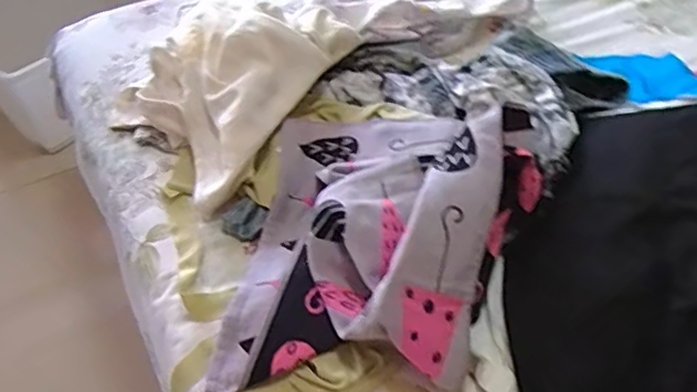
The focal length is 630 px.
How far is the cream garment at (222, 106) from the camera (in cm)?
80.5
